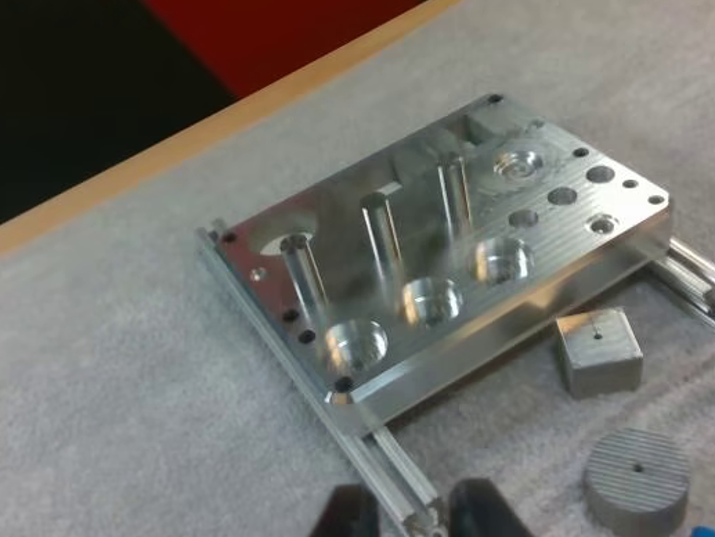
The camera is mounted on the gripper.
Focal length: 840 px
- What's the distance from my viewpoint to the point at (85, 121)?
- The depth is 94.7 centimeters.
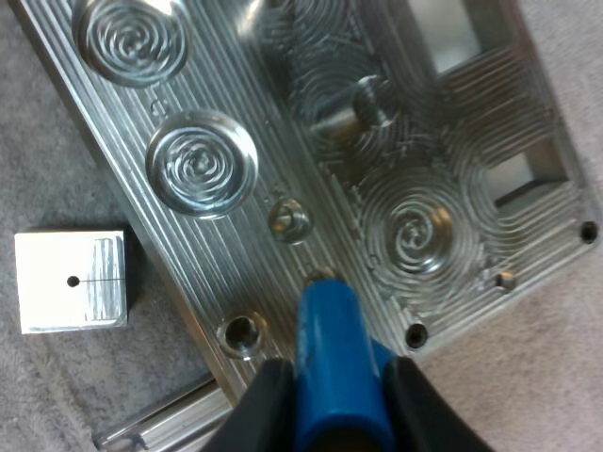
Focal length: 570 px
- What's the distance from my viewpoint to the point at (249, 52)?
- The depth is 21.6 centimeters.
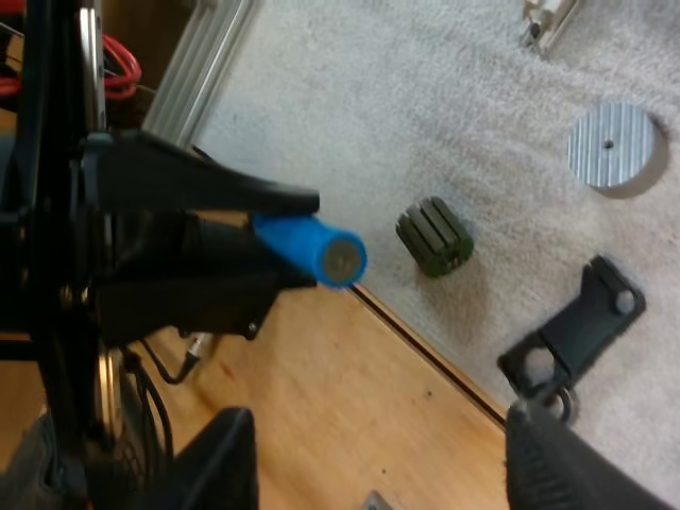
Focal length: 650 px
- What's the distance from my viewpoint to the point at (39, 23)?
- The depth is 20.3 centimeters.
